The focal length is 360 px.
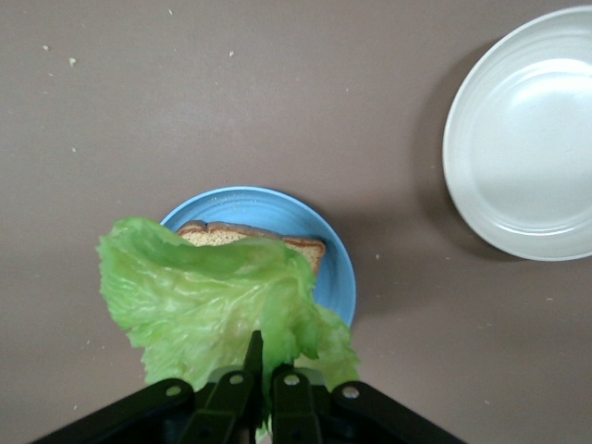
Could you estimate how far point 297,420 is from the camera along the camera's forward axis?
0.092m

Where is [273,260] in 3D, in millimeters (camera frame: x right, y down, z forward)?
(-12, 17, 168)

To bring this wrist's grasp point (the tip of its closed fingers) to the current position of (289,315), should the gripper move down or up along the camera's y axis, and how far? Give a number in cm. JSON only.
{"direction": "up", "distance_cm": 2.2}

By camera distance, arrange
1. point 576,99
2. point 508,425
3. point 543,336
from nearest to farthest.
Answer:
point 576,99 < point 543,336 < point 508,425

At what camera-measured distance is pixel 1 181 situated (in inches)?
13.54

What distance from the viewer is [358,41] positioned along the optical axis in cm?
30.4

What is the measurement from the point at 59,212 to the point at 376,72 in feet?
1.071

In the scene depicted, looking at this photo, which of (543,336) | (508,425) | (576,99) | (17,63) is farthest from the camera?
(508,425)

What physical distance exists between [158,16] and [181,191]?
0.501 feet

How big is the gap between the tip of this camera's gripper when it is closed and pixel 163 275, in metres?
0.062

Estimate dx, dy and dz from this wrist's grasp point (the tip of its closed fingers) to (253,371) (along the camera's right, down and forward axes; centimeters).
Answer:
(-0.5, -0.8, -3.8)

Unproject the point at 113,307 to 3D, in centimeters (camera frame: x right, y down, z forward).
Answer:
(-8.3, 3.7, 15.9)

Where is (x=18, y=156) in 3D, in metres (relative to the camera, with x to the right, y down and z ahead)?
(-0.268, -0.064, 0.338)

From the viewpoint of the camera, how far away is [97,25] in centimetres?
31.1

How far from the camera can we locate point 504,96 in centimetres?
30.0

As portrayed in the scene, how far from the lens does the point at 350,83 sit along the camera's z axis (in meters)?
0.311

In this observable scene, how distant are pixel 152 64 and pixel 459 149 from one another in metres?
0.279

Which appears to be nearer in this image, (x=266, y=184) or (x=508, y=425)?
(x=266, y=184)

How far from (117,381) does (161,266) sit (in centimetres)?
30.2

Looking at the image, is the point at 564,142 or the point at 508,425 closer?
the point at 564,142

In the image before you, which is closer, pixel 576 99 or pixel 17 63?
pixel 576 99

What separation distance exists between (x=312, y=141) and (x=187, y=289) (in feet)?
0.675

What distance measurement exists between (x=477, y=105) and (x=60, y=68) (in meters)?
0.368

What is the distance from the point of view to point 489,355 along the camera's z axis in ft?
1.175

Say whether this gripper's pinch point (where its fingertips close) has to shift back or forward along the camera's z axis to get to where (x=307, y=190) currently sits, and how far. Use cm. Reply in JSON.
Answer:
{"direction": "forward", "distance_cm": 16.8}

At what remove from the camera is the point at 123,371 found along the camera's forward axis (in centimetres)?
38.1

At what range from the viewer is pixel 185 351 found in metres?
0.154
